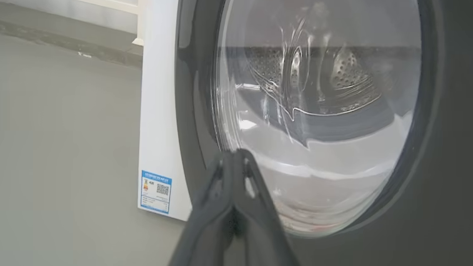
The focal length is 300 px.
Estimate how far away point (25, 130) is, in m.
0.76
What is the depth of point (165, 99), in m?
0.55
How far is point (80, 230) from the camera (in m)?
0.59
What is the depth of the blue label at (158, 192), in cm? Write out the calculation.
Physical size ≈ 7.5 cm
Opposite edges: (139, 189), (171, 195)
Apparent size = √((171 - 139)² + (195 - 189)²) = 33 px
Distance from the camera = focal length · physical size / apparent size = 300 · 7.5 / 33 = 68.2 cm
